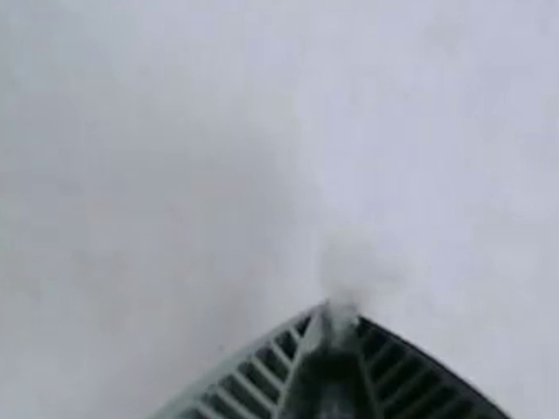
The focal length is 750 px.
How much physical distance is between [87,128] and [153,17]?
25mm

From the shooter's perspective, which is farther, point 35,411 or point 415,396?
point 35,411

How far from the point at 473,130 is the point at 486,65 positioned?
1.3 cm

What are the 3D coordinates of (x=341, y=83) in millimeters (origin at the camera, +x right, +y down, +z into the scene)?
(12, -24, 144)

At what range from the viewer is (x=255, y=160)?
0.148m

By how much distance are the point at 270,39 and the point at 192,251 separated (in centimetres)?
4.4

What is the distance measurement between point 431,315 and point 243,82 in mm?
58

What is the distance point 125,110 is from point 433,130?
0.198 ft

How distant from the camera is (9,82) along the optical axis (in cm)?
15.6

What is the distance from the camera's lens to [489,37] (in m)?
0.139

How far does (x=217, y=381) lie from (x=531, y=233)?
6.8cm

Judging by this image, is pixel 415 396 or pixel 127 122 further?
pixel 127 122

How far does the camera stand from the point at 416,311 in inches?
5.69

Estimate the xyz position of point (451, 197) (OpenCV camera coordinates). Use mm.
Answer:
(33, -2, 142)

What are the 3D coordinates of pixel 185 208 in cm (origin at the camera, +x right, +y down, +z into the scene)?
(-1.8, 0.0, 15.1)

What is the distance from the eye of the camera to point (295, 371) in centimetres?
11.1

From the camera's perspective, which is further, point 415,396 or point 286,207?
point 286,207

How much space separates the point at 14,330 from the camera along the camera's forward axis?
0.522ft

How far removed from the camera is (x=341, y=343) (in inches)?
4.83

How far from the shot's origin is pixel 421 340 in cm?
14.5

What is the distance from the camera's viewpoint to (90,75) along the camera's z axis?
0.153 metres
